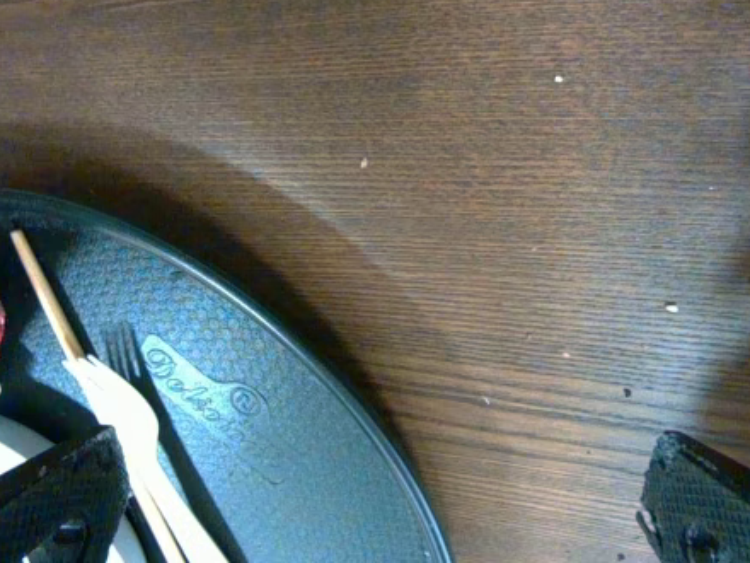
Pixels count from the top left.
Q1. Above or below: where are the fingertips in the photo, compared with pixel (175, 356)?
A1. In the photo, the fingertips are below pixel (175, 356).

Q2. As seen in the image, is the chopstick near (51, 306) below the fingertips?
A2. No.

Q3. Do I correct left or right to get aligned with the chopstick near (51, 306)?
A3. Looks like left.

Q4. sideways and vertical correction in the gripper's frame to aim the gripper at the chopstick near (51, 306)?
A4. It's 15.0 cm to the left and 5.2 cm down in the gripper's frame.

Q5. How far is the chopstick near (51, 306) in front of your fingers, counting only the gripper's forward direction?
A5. It's 14.0 cm.

